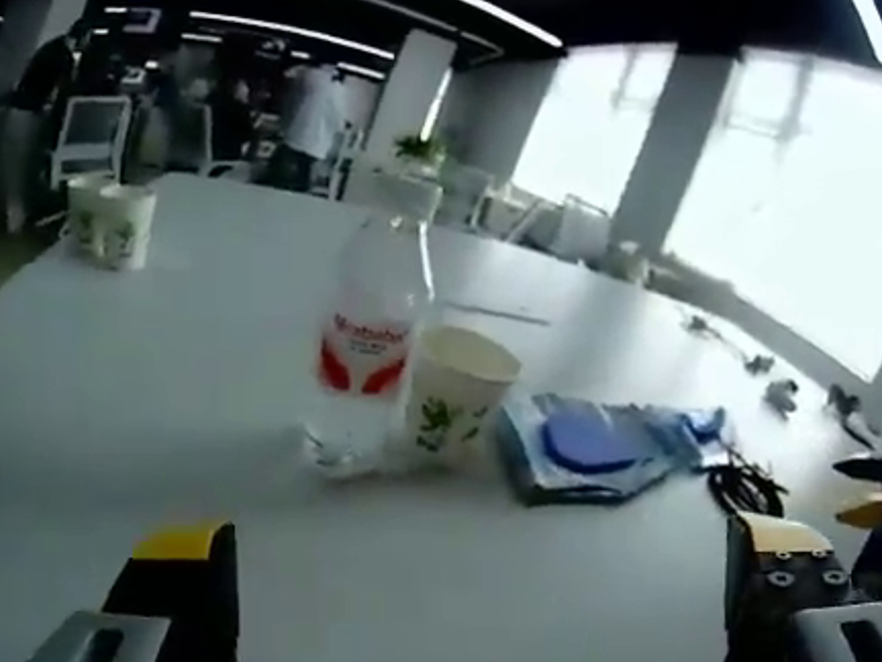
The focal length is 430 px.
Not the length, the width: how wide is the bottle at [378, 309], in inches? around 1.9 in
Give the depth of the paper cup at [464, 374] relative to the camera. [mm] around 253 mm
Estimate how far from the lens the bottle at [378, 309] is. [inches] around 8.2 in
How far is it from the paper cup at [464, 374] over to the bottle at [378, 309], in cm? around 7.1 cm
